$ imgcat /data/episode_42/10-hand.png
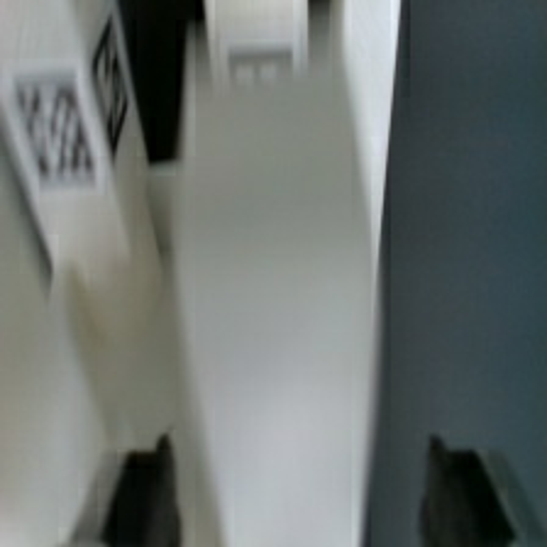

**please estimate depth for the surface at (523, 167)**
18.4 cm

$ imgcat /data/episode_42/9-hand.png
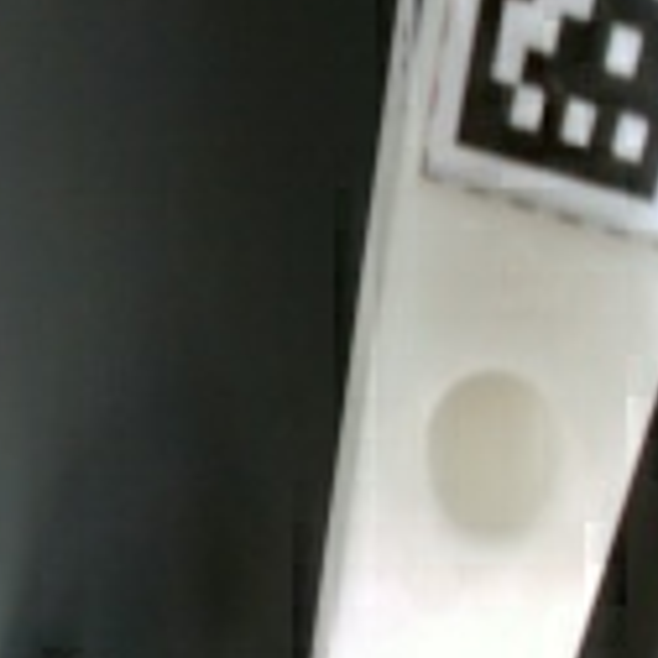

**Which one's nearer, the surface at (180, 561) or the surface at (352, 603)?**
The surface at (352, 603)

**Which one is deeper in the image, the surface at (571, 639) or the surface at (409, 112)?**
The surface at (571, 639)

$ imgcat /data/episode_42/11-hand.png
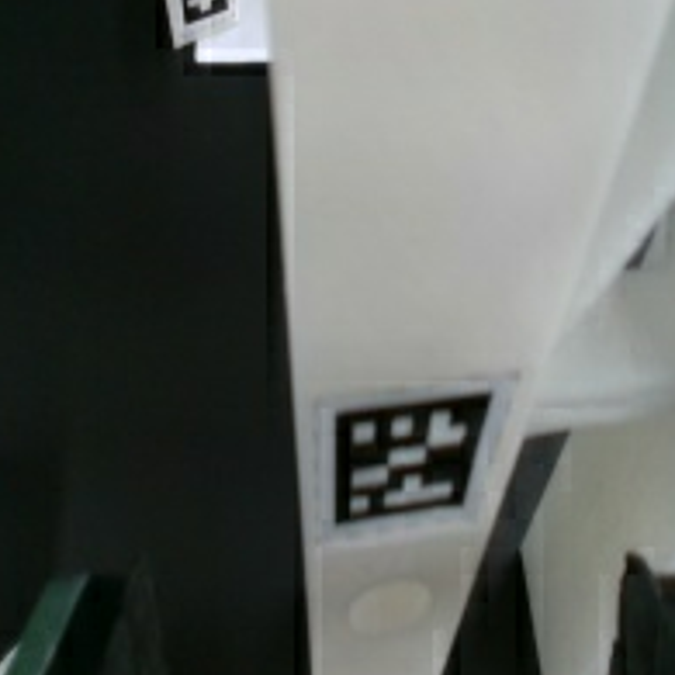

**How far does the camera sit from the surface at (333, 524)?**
8.1 cm

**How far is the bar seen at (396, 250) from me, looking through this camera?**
5.2 cm

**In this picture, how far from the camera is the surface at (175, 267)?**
21.7 cm

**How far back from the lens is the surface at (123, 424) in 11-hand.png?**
19.6 cm

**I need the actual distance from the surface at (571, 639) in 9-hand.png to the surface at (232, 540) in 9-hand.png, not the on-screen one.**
6.5 cm

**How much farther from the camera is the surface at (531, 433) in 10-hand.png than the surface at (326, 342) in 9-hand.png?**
8.1 cm

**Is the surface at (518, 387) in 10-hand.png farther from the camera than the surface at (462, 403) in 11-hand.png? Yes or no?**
Yes

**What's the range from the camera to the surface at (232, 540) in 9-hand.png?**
15.5 cm

